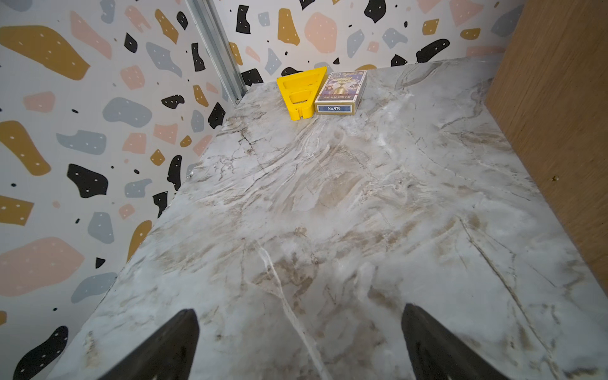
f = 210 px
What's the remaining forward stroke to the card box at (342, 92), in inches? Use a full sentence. Moving straight along its axis, the tool tip reaches the level of the card box at (342, 92) after 11.3 in.
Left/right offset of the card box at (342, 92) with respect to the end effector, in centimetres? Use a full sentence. The side-to-side move that centers the gripper on the card box at (342, 92) is 6.2 cm to the right.
